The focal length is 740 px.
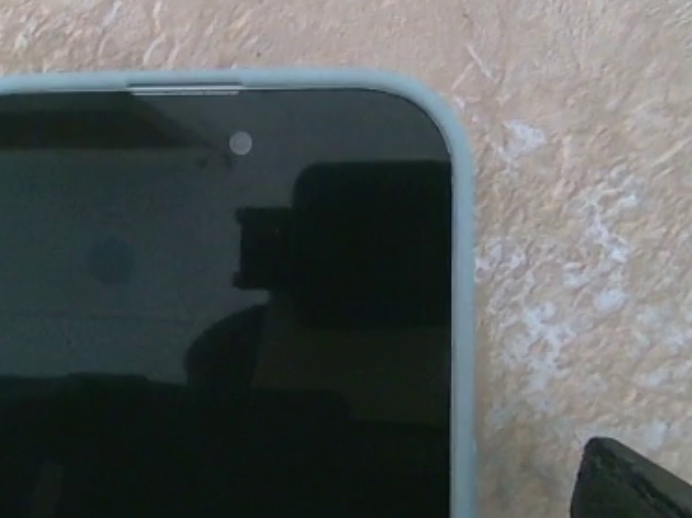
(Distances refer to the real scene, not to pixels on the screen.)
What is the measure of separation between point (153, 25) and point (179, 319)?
44 mm

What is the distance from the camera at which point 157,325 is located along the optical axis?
100 mm

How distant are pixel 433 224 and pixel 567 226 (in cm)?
2.0

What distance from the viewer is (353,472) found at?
10.2 cm

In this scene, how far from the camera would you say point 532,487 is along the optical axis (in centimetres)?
10.8

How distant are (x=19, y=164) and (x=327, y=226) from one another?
0.146 ft

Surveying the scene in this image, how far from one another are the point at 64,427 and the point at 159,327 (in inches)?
0.76

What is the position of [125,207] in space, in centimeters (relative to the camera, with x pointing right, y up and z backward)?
(-3.1, 0.7, -9.9)

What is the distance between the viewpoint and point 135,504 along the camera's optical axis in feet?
0.332

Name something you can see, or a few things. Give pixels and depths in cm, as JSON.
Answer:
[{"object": "phone", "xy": [194, 397], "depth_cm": 10.1}]

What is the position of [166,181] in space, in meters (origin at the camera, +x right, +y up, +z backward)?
(-0.025, 0.011, -0.099)

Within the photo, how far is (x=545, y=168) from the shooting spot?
108 millimetres

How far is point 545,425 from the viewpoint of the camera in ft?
0.355

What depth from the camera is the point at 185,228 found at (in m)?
0.099

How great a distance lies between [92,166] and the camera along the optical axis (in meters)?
0.099
